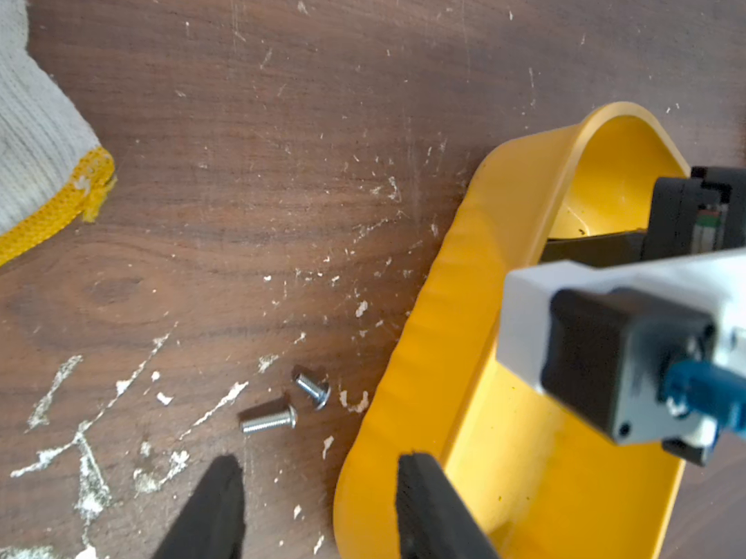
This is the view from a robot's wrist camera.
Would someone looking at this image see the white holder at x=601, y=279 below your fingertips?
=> no
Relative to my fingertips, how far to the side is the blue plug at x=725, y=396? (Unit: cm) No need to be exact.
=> 8 cm right
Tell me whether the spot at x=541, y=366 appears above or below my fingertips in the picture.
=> above
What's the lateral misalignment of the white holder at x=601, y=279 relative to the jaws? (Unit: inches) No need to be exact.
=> 3 in right
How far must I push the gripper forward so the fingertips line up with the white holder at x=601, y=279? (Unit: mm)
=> 37 mm
